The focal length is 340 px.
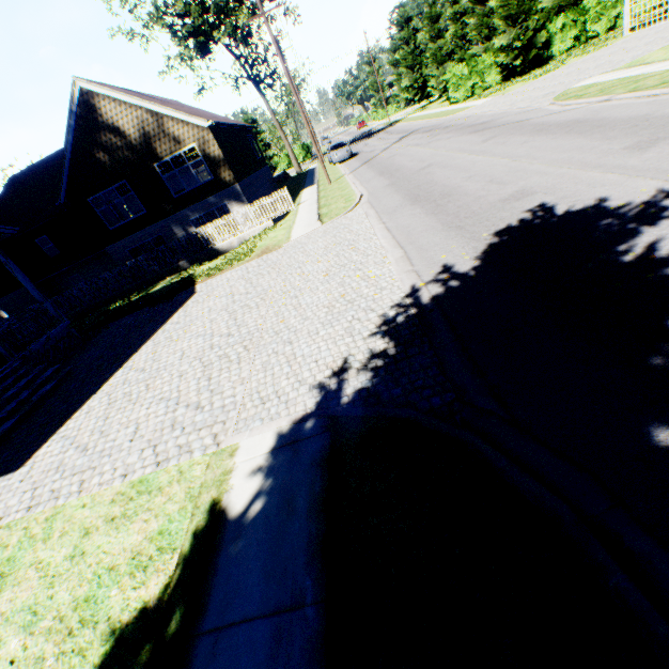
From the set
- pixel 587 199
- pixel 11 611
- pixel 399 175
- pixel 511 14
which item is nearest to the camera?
pixel 11 611

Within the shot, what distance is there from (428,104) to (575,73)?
3913 centimetres

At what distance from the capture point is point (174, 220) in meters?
22.2

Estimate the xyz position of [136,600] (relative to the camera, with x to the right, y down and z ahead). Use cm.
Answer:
(-200, 268, 344)

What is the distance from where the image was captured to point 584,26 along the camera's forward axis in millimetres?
29922

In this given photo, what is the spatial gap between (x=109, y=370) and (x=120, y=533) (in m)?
6.67

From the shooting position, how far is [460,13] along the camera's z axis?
50.4 meters

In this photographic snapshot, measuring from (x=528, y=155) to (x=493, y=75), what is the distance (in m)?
29.1

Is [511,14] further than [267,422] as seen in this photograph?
Yes

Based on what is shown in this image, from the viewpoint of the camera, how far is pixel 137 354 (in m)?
9.82

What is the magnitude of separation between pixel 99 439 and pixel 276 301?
15.4ft

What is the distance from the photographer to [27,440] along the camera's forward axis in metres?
7.88

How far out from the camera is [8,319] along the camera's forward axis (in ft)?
42.2

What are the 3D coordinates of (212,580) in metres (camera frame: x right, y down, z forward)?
(-1.14, 2.28, 3.17)

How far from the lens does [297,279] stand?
9434 mm

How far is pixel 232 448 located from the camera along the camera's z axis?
4.62 meters

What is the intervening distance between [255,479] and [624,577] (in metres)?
3.29

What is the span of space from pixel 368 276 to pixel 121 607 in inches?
255

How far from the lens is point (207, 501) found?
400 centimetres

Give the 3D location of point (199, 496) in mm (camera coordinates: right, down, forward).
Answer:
(-1669, 1998, 4214)

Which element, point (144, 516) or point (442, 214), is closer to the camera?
point (144, 516)

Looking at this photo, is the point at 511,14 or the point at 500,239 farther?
the point at 511,14

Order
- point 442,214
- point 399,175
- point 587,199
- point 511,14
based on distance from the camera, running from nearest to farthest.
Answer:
point 587,199 → point 442,214 → point 399,175 → point 511,14
